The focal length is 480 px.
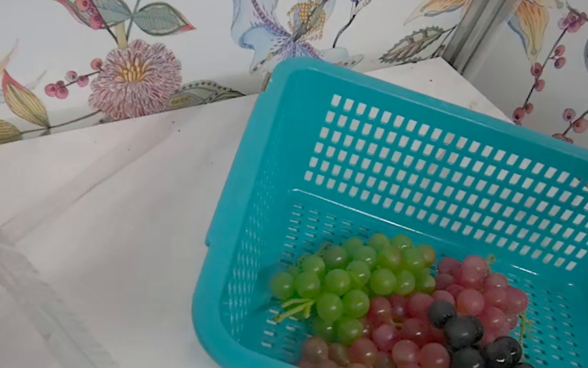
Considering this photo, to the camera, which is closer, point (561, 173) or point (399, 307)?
point (399, 307)

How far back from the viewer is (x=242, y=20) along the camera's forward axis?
1.560 feet

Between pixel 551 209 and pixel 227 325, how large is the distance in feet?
1.033

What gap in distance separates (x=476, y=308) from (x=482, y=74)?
44.7cm

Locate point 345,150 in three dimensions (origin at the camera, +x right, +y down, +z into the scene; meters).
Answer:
(0.040, -0.024, 0.416)

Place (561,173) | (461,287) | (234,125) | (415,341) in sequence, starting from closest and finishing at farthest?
(415,341), (461,287), (561,173), (234,125)

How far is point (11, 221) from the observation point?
340 millimetres

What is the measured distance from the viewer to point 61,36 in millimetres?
375

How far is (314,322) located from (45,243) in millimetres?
205

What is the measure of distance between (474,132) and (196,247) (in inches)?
9.17

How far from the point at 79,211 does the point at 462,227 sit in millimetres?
326

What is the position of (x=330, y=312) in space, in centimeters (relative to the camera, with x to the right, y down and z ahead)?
(2.4, 8.4, 33.1)

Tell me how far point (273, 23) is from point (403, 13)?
19.3cm

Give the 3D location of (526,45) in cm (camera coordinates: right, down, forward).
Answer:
(28.7, -15.8, 67.3)

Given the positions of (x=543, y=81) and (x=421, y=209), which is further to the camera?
(x=543, y=81)

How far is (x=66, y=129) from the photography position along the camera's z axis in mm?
431

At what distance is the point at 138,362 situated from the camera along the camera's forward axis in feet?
0.979

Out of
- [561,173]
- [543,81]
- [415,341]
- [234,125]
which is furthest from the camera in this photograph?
[543,81]

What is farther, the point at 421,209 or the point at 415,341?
the point at 421,209

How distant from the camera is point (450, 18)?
68.6 centimetres

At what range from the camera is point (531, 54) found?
0.671m

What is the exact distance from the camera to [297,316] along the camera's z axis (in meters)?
0.341

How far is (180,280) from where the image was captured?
35.1 centimetres
